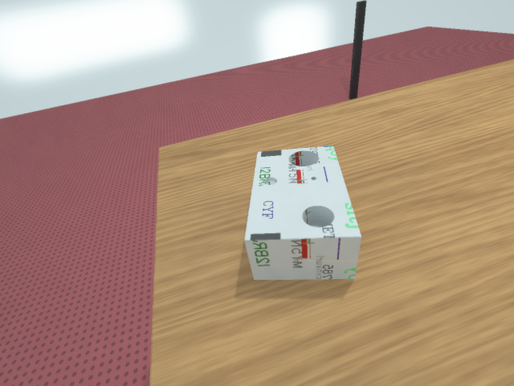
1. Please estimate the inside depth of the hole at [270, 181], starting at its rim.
0.4 centimeters
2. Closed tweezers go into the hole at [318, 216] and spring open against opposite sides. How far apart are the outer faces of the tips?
2.7 centimeters
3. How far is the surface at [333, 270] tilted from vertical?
0 deg
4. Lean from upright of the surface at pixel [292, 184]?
90 deg
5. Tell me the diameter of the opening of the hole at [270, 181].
1.4 centimeters
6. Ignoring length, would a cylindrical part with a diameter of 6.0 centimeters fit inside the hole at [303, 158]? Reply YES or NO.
NO
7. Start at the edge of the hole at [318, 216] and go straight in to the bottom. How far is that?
1.9 centimeters
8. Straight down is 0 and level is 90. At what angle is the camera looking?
52 deg
